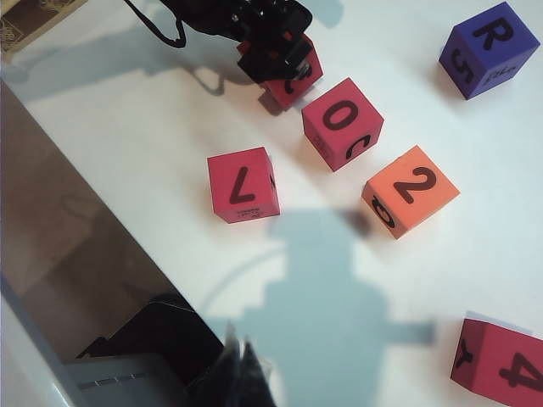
how far should the hand go to the side and up or down to be in front of the red cube at [498, 360]
Answer:
In its own frame, the gripper should go toward the red cube at [498, 360] by 0.160 m right and 0.152 m down.
how far should the hand go to the side and up or down to be in front of the purple cube at [487, 48]
Answer:
In its own frame, the gripper should go toward the purple cube at [487, 48] by 0.179 m right and 0.022 m up.
How far is the fingertip position from the red block at [342, 122]?
Answer:
The red block at [342, 122] lies roughly 0.259 m from the fingertips.
how far left-right is the orange block at [410, 188] relative to the hand
Answer:
Measured sideways from the fingers, the position of the orange block at [410, 188] is 0.110 m right.
The red cube at [498, 360] — depth?
Answer:
The red cube at [498, 360] has a depth from the camera of 0.268 m.
What's the along-axis gap between the gripper tips and the purple cube at [487, 48]?
Answer:
Moving straight along its axis, the tool tip reaches the level of the purple cube at [487, 48] after 0.285 m.
From the tips of the fingers, how far forward along the approach axis is the orange block at [410, 188]?
Answer:
The forward offset of the orange block at [410, 188] from the gripper's fingertips along the approach axis is 0.205 m.
